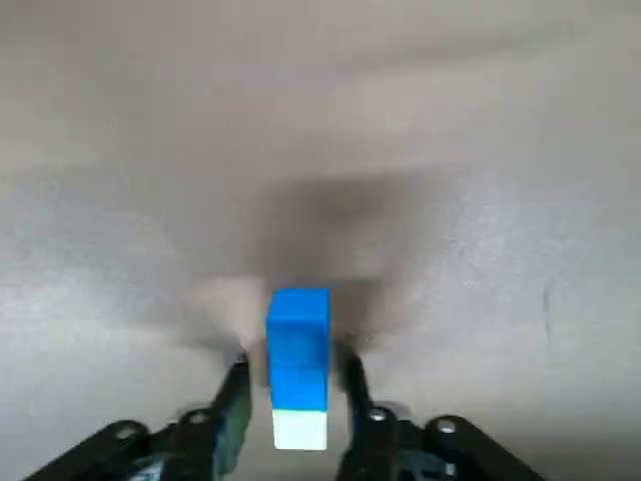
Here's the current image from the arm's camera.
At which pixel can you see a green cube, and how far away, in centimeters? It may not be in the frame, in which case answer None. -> None
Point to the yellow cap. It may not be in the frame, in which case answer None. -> None
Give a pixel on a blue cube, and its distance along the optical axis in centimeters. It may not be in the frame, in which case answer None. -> [296, 335], 12.1 cm
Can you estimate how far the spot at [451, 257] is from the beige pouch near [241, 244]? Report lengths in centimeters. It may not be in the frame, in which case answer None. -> None
